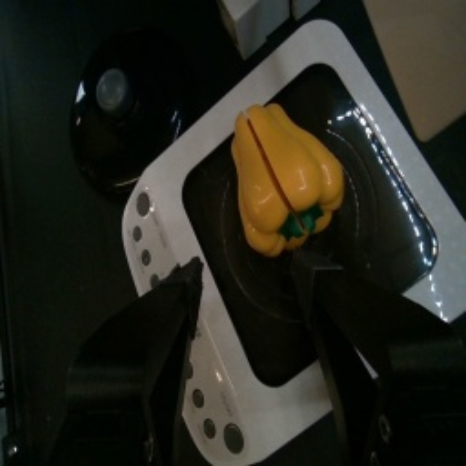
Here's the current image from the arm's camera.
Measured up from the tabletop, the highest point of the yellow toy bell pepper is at 7.3 centimetres.
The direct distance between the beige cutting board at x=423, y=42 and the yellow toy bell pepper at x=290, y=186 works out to 14.6 centimetres.
